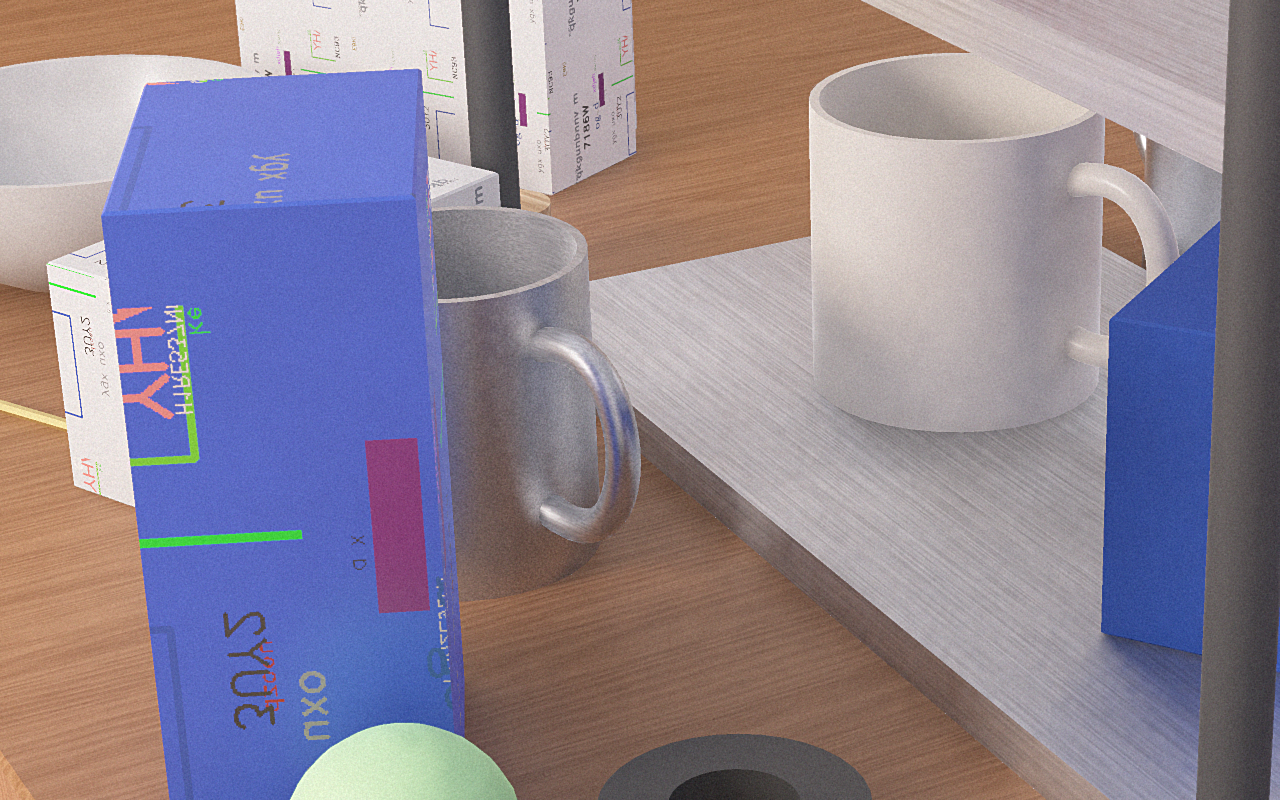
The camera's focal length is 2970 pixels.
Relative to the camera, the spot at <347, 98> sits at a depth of 72.5cm.
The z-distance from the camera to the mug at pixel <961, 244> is 89.5cm.
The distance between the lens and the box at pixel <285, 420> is 67.7cm.
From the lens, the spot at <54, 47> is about 139.8cm away.
